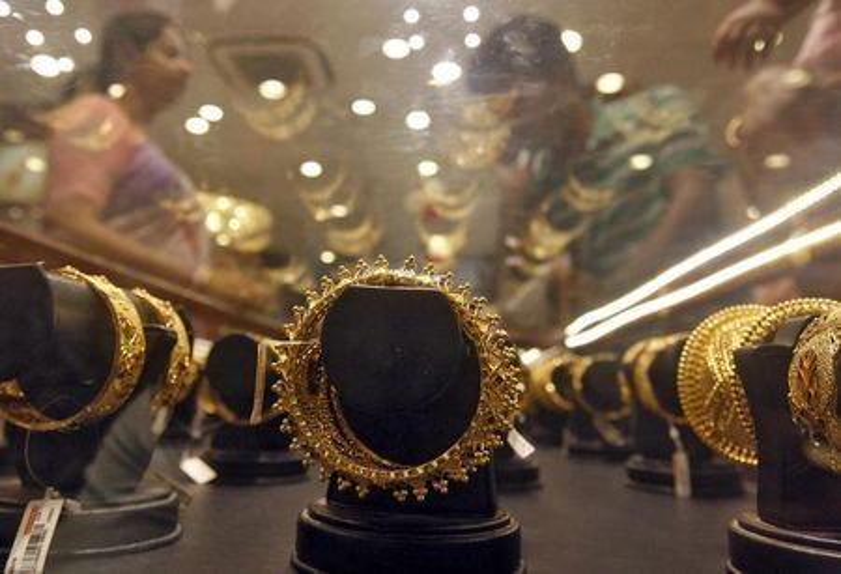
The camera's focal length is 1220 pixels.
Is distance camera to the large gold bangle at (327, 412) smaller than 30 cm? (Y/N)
N.
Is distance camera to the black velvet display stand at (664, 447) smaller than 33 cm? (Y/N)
N.
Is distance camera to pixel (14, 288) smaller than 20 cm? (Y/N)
N.
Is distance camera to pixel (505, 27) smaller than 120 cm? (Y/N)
Y.
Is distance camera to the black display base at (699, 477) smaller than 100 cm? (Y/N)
Y.
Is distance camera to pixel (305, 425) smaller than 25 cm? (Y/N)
N.
